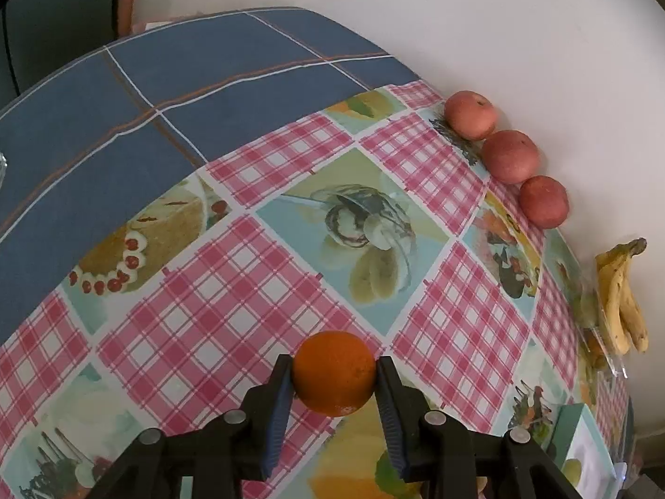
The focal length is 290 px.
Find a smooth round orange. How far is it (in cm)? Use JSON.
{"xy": [332, 366], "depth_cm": 10.0}
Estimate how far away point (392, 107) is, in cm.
27.3
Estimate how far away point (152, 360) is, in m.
0.13
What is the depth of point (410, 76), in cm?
34.4
